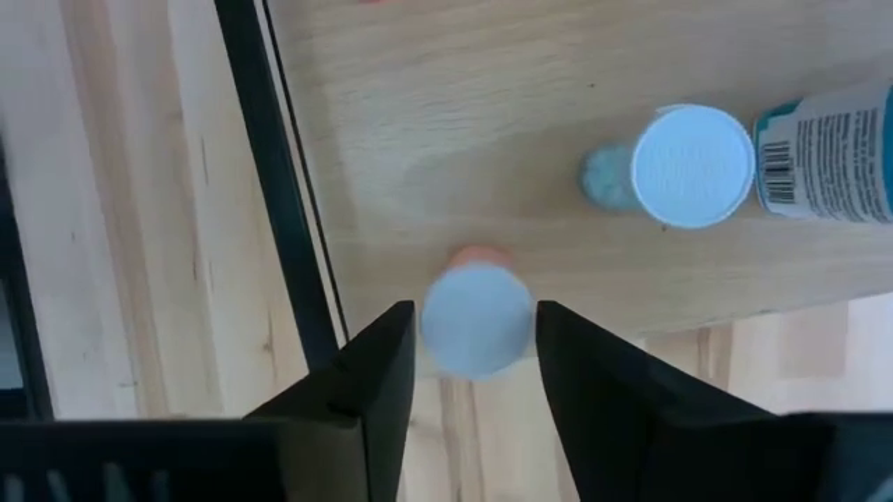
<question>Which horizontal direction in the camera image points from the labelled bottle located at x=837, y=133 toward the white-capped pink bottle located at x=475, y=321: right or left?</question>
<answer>Left</answer>
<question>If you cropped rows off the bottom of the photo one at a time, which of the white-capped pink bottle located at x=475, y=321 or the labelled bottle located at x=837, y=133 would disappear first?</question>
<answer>The white-capped pink bottle</answer>
